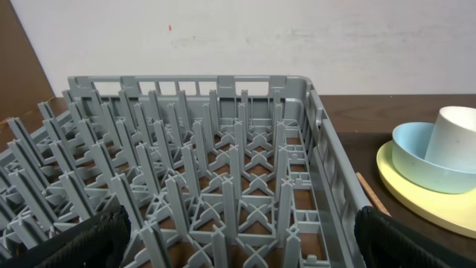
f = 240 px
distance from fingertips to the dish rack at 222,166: 282 millimeters.
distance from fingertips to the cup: 332 millimeters.
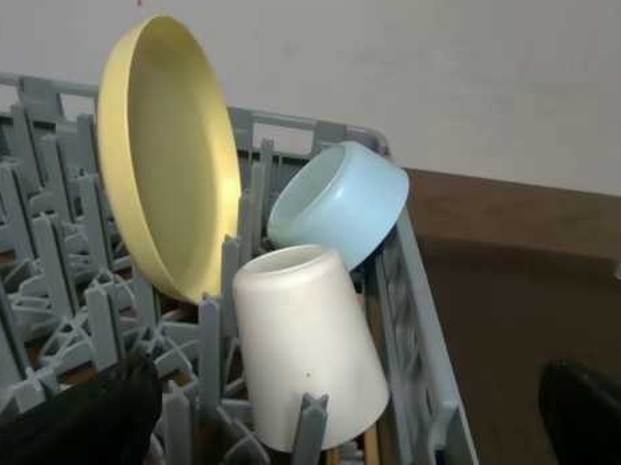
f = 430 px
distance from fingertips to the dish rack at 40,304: 277 millimeters.
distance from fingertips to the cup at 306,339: 104 millimeters.
